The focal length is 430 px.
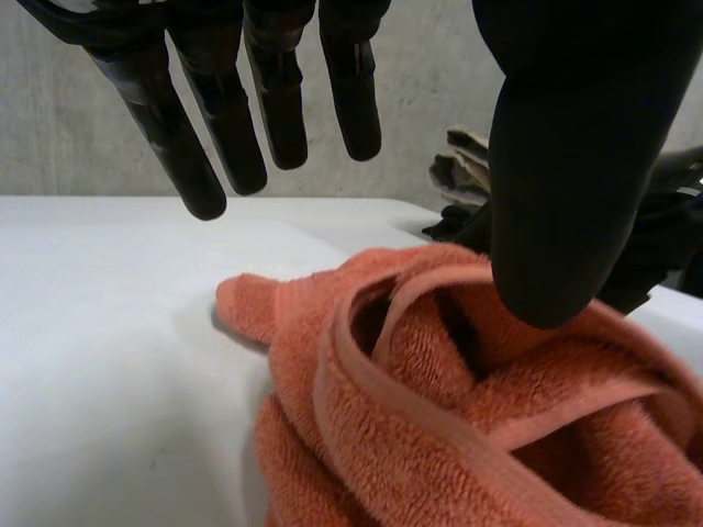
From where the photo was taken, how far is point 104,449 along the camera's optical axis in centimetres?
19.1

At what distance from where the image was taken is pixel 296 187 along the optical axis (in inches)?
32.77

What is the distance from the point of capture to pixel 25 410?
20.8 cm

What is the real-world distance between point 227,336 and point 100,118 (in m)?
0.490

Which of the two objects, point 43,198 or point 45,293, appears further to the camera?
point 43,198

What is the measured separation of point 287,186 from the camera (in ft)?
2.694

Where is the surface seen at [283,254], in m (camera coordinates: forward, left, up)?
(0.483, 0.077, 0.015)

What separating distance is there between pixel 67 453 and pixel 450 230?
52.7 centimetres

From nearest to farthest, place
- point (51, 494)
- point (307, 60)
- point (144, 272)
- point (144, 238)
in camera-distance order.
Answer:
point (51, 494) < point (144, 272) < point (144, 238) < point (307, 60)

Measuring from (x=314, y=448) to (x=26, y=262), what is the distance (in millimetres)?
341

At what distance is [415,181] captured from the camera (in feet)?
3.317

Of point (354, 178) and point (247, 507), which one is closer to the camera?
point (247, 507)

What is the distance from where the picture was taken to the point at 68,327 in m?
0.280

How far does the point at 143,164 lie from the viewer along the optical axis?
2.176 feet

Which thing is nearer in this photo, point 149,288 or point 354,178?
point 149,288

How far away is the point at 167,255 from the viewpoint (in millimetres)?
429

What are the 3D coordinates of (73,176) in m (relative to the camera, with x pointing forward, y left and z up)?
(0.615, 0.402, 0.131)

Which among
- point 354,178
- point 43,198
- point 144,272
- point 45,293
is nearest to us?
point 45,293

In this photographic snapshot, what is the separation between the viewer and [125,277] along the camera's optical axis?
1.203ft

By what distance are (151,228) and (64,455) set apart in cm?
36.5

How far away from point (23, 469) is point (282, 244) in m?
0.365

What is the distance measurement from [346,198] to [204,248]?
0.490 m

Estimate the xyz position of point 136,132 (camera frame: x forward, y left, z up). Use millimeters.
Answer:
(643, 324, 203)
